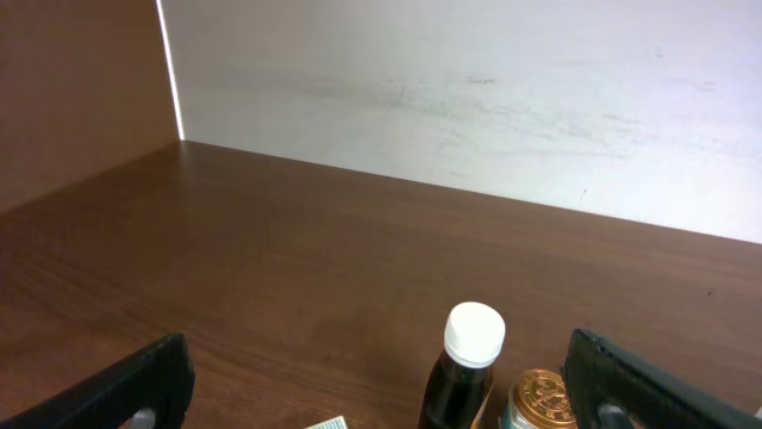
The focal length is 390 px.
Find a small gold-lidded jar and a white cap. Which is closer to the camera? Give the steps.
Small gold-lidded jar: at (538, 410), depth: about 22.7 cm
White cap: at (474, 331), depth: about 20.0 cm
Compare the depths: 20.0 < 22.7
Closer to the camera: white cap
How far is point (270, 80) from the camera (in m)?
0.628
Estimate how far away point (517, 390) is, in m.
0.239
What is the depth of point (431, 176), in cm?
63.1
